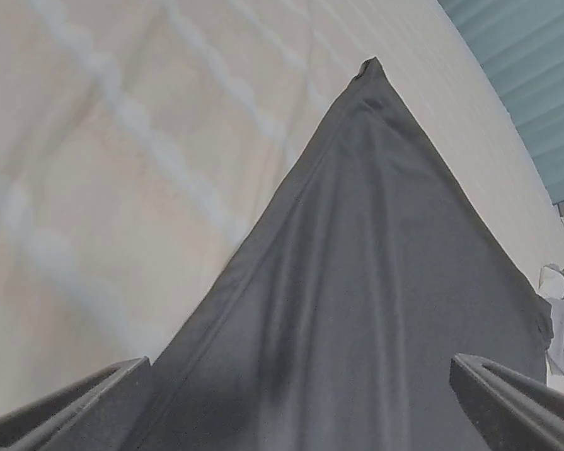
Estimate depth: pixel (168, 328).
147 mm
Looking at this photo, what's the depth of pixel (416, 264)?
275 mm
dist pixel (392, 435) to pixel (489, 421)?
170 mm
